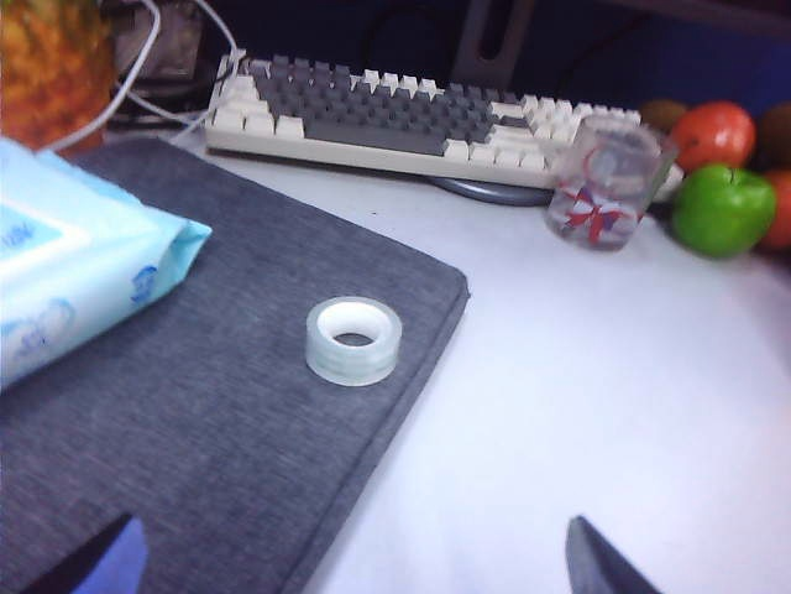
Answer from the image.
toward the wipes pack at (89,254), the camera-relative depth direction for the pineapple at (56,55): closer
Keeping the gripper fixed, to line up with it the pineapple at (56,55) would have to be pushed in this view to the right.
Toward the pineapple at (56,55), the wipes pack at (89,254) must move in the image in this vertical direction: up.
The wipes pack at (89,254) is out of line with the gripper, and to fix that it must be moved in the image to the right.
